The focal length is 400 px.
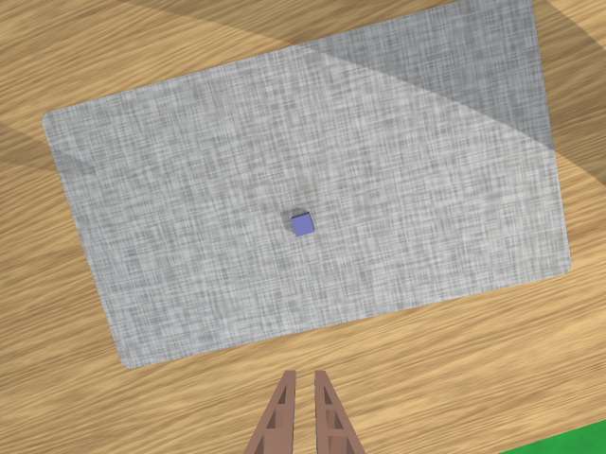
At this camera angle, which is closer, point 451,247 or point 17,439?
point 451,247

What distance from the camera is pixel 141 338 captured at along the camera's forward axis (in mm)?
483

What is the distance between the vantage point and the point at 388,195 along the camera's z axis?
0.446 m

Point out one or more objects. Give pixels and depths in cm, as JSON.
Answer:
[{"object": "cube", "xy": [302, 224], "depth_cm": 43.3}]

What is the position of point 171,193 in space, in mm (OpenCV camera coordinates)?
(-149, -38, 454)

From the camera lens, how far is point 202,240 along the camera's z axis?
462 mm

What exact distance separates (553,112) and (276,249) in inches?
13.12

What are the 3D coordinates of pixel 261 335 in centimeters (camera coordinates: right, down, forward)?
(-4.9, 12.9, 47.7)

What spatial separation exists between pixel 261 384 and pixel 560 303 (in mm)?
362

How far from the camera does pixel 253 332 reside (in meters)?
0.477

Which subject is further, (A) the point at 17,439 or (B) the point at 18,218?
(A) the point at 17,439

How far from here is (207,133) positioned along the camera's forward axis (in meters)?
0.442

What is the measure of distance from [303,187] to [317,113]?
0.270 ft

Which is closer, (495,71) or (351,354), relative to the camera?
(495,71)

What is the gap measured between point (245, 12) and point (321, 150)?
0.540 ft

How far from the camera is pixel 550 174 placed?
436 mm

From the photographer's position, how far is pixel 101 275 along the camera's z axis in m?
0.473

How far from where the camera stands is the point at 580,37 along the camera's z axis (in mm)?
415
